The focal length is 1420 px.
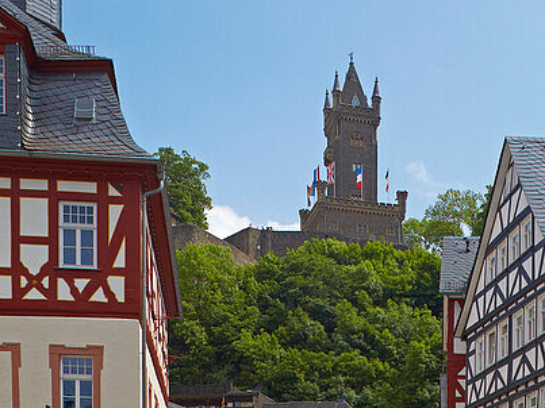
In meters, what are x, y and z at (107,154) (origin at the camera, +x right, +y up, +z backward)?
(-3.76, 1.13, -33.16)

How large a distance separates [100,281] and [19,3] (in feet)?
33.7

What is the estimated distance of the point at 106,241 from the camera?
33.1 meters

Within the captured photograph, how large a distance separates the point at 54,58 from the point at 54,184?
351cm

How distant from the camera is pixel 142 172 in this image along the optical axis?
33.7m

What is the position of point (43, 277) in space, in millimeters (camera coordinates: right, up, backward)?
(-5143, -1672, -32780)

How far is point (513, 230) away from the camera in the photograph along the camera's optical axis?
135 ft

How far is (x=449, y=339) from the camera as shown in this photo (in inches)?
2079

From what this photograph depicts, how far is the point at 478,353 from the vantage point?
1825 inches

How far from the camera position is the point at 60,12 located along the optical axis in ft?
137

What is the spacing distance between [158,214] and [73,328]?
650 cm

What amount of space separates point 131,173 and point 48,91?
10.3ft

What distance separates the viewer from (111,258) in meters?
33.1

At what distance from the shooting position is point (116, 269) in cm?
3305

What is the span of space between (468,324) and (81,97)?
62.1 ft

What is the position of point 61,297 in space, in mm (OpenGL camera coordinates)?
(-4747, -2131, -32740)

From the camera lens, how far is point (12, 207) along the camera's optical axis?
3296 cm
